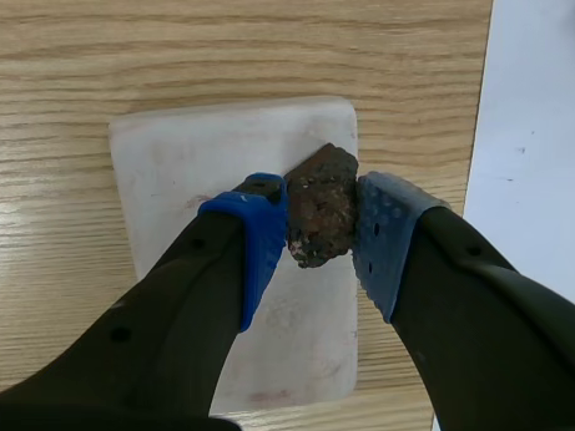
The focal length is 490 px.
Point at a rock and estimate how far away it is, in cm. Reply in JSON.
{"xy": [323, 198], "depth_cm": 13.7}
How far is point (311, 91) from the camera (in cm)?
13.1
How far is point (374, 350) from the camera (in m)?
0.170
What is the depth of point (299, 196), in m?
0.138
